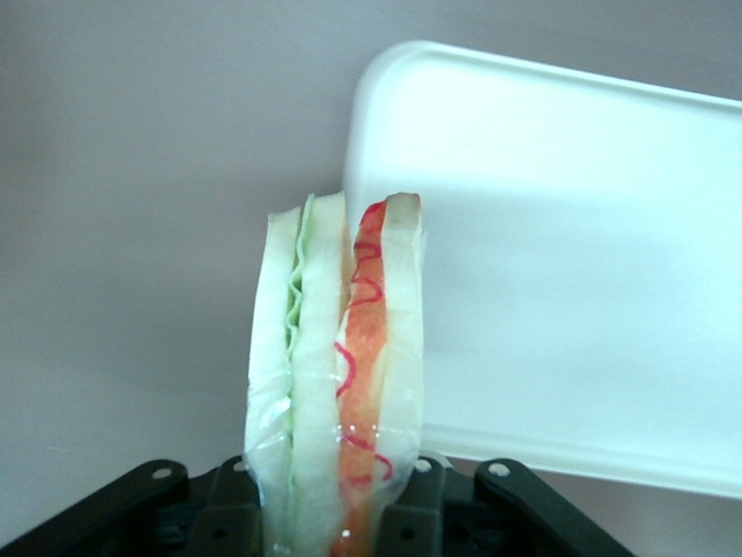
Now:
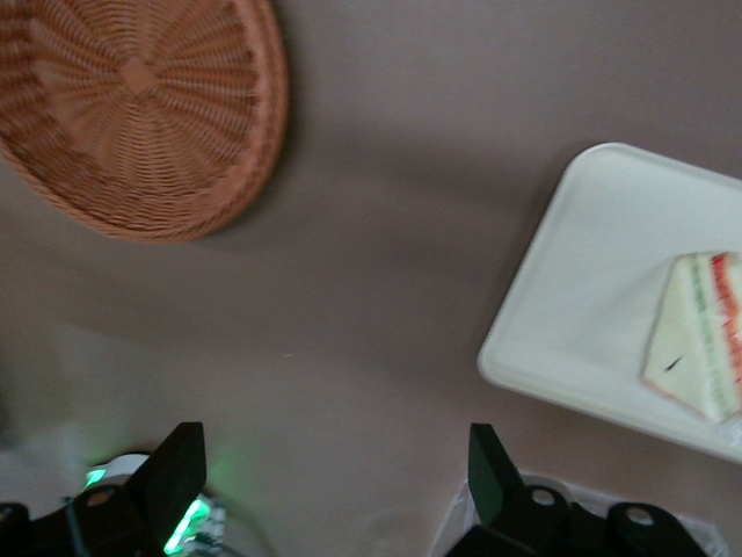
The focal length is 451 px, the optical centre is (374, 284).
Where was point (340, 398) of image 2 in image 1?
hidden
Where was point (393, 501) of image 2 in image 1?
out of view
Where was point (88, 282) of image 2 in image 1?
out of view
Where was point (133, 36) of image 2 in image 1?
out of view
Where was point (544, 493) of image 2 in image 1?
on the gripper
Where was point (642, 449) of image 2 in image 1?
[578, 499]
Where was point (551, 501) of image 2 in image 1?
on the gripper
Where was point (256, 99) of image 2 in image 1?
out of view
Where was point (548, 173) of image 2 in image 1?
[339, 111]
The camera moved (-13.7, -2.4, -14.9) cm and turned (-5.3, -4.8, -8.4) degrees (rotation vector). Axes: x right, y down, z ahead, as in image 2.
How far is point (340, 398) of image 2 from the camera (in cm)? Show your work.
In image 1: hidden, so can't triangulate
Depth by eye ≈ 55.1 cm
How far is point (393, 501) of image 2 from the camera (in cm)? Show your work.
In image 1: out of view, so can't triangulate
Depth by eye ≈ 61.8 cm
